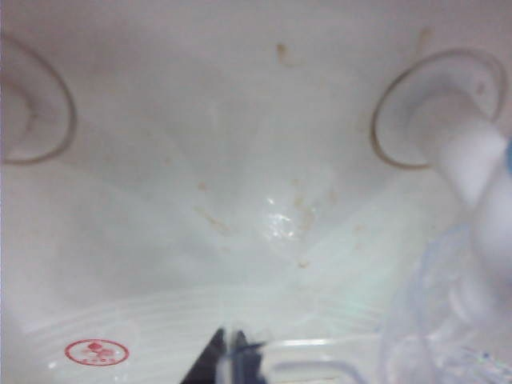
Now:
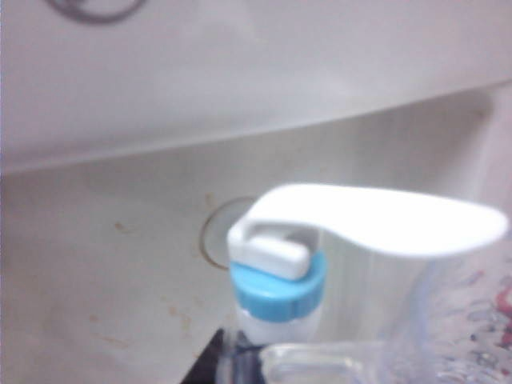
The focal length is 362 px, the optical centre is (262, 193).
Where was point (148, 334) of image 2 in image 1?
[259, 225]
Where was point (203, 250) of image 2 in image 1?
[373, 123]
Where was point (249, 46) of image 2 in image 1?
out of view
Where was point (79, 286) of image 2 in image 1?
[197, 135]
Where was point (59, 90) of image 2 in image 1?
out of view
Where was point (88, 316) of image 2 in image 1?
[196, 182]
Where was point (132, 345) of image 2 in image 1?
[235, 234]
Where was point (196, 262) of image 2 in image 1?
[356, 140]
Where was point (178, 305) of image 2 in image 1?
[307, 196]
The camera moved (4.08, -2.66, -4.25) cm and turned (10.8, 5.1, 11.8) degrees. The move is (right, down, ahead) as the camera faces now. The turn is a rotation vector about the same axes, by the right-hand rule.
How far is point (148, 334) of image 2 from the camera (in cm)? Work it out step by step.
Same point in image 1: (259, 225)
Lens distortion: small
With the camera's turn undone = (259, 225) rotated by (-10.8, -5.1, -11.8) degrees = (240, 299)
Shift in x = 240 − 148 = 92 px
Pixels from centre = 240 − 262 = -22 px
Depth = (focal length × move right − pixels from centre × move ahead) / shift = (362 × 4.08 − (-22) × (-4.25)) / 92 = (1476.96 − 93.5) / 92 = 1383.46 / 92 = 15.0 cm
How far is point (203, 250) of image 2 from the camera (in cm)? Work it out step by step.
Same point in image 1: (373, 123)
Lens distortion: small
With the camera's turn undone = (373, 123) rotated by (-10.8, -5.1, -11.8) degrees = (328, 175)
Shift in x = 328 − 203 = 125 px
Pixels from centre = 328 − 262 = 66 px
Depth = (focal length × move right − pixels from centre × move ahead) / shift = (362 × 4.08 − 66 × (-4.25)) / 125 = (1476.96 − (-280.5)) / 125 = 1757.46 / 125 = 14.1 cm
